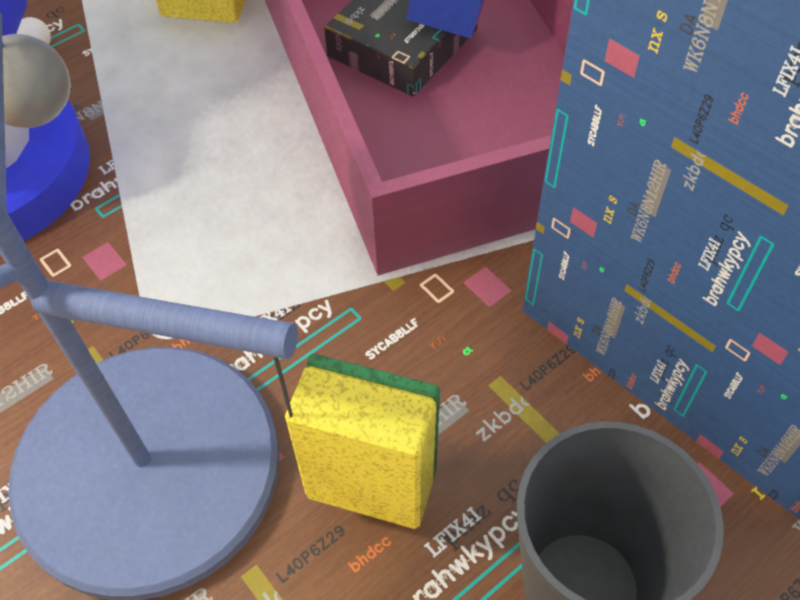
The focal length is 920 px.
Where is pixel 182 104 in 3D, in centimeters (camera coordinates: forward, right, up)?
(65.8, -15.5, 13.9)

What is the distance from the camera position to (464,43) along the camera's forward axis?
0.68 m

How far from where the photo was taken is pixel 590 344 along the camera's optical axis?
52.1cm

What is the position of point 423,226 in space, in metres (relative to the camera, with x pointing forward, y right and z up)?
(0.546, 0.014, 0.044)

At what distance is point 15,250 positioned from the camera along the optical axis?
1.086 ft

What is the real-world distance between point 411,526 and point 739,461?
0.18m

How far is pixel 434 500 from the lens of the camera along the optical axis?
0.49 meters

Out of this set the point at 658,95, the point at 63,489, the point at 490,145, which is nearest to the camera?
the point at 658,95

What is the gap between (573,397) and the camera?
522 millimetres

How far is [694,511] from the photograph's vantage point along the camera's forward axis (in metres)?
0.39

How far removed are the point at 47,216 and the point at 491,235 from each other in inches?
11.15

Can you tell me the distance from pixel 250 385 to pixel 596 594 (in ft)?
0.70

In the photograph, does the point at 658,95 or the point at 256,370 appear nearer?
the point at 658,95

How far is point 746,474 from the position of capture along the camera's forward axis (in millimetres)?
489

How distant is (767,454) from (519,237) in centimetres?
20.1

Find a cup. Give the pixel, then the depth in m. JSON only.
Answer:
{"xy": [616, 518], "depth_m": 0.451}

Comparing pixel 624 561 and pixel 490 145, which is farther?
pixel 490 145

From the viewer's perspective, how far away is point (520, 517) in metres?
0.38
